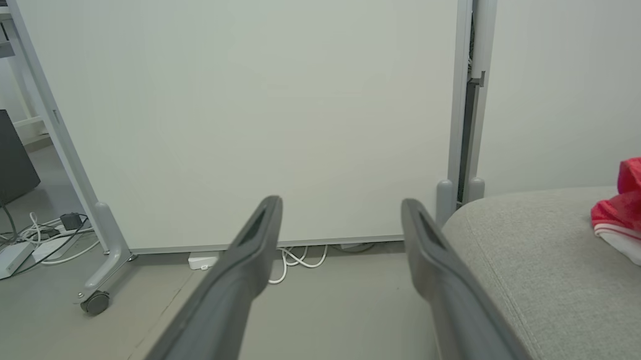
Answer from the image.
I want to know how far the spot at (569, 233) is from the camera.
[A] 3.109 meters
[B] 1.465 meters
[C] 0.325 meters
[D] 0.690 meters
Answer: [C]
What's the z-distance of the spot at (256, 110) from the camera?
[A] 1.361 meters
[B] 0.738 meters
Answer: [B]
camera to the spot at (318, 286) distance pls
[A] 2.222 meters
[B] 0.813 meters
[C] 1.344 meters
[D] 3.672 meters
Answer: [B]
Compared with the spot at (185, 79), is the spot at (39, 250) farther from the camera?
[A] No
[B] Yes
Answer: [B]
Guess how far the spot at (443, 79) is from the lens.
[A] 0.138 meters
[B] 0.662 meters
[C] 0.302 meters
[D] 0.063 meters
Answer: [B]
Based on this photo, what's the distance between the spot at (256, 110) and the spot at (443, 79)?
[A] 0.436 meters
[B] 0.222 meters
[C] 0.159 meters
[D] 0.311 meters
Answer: [A]
